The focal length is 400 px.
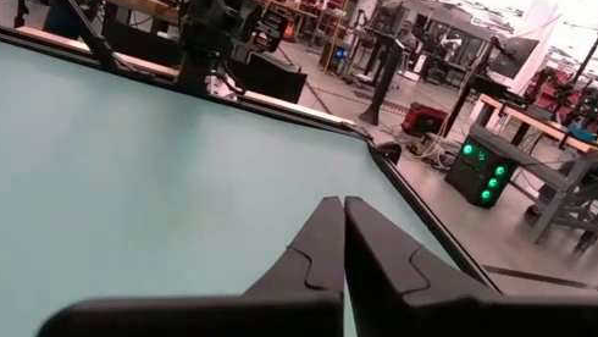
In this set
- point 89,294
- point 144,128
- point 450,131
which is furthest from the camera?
point 450,131

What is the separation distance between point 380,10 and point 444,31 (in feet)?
2.775

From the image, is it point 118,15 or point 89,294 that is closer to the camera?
point 89,294

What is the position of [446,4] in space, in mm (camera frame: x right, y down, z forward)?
(1888, -2107, 4989)

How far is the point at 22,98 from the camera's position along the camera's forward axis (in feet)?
1.671

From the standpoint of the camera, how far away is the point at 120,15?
186.1 centimetres

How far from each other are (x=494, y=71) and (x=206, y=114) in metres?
3.707

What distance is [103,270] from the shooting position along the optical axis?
302 millimetres

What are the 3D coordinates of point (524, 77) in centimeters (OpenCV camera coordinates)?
(198.9, -80.4, 344.0)

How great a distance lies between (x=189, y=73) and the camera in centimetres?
73.4

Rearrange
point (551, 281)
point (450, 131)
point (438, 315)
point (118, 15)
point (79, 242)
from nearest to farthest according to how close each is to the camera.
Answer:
point (438, 315)
point (79, 242)
point (118, 15)
point (551, 281)
point (450, 131)

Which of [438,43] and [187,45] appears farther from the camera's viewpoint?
[438,43]

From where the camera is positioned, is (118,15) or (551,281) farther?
(551,281)

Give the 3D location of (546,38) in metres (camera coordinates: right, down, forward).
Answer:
(2.203, -1.158, 3.453)

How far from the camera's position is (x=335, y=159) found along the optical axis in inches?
28.10

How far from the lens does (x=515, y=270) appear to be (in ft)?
8.384

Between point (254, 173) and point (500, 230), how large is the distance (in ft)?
10.159

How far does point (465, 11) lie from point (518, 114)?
2.222 m

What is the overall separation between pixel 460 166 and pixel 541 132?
73.3 cm

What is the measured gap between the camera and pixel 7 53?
2.080 ft

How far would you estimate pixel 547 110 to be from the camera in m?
3.374

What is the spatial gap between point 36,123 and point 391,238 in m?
0.509

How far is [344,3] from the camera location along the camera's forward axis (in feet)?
16.278
